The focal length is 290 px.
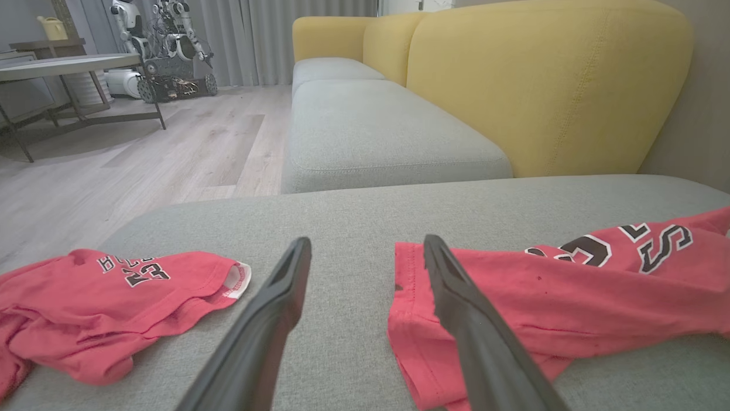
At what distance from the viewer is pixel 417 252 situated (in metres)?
0.246

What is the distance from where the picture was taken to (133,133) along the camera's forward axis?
6.117 ft

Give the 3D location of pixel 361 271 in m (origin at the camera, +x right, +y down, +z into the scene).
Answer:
(-0.003, 0.068, 0.288)

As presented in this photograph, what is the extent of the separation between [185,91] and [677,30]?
129.07 inches

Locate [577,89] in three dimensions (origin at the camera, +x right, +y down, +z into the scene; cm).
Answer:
(44.1, -24.0, 58.8)

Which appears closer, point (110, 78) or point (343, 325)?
point (343, 325)

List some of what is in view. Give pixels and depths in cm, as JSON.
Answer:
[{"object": "garment", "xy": [576, 301], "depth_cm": 20.3}, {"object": "table", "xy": [61, 67], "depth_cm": 135.6}]

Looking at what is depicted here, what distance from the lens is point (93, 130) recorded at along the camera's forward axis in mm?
1911

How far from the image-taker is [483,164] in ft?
2.240

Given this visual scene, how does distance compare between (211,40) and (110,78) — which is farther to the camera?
(211,40)

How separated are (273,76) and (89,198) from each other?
8.848 ft

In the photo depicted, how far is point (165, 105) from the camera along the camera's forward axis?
2.535 meters

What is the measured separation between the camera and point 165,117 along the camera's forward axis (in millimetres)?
2172

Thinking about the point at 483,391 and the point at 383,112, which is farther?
the point at 383,112

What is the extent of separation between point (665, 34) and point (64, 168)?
228.2cm

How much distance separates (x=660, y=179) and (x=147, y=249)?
0.872m

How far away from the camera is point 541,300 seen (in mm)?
206

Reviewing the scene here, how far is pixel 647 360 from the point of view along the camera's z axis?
209 mm
